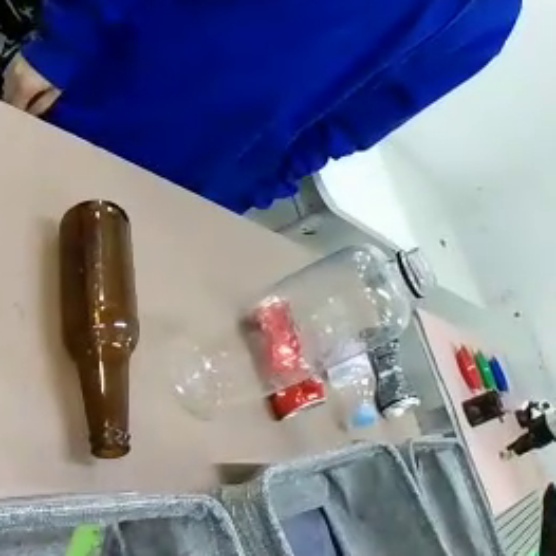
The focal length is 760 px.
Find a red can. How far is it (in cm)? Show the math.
Position in the image: (299, 396)
Endpoints: (271, 409), (324, 387)
Size in pixels = sqrt((324 - 271)**2 + (409 - 387)**2) = 57 px
Real size ~ 5.8 cm
Distance from the camera = focal length * real size / size in pixels = 760 * 5.8 / 57 = 77.3 cm
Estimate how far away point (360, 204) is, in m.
1.44
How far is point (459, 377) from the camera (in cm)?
222.3
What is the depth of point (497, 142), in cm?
318.4
